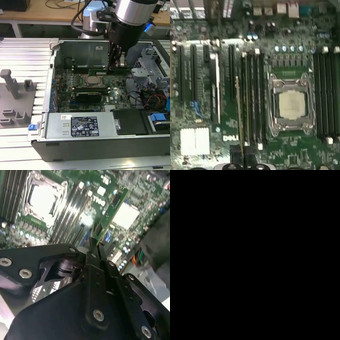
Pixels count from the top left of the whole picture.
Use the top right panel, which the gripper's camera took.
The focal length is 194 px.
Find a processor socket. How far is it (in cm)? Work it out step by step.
Location: (290, 105)
Endpoints: (291, 79), (291, 130)
Apparent size = 130 - 79 = 51 px
True size ≈ 8.3 cm
Distance = focal length · true size / apparent size = 194 · 8.3 / 51 = 31.6 cm
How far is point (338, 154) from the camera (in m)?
0.32
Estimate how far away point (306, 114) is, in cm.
31.8
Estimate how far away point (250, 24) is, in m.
0.32
